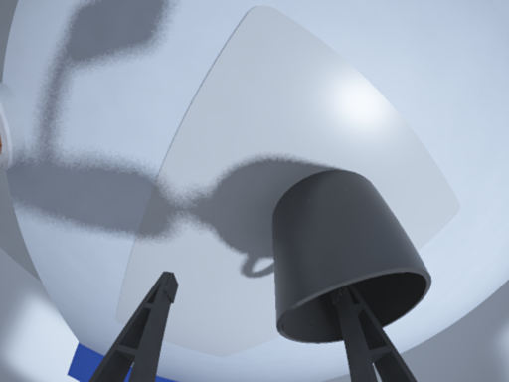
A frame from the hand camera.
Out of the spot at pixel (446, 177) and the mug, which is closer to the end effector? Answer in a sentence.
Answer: It's the mug.
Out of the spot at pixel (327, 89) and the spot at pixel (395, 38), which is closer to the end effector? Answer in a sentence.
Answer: It's the spot at pixel (327, 89).
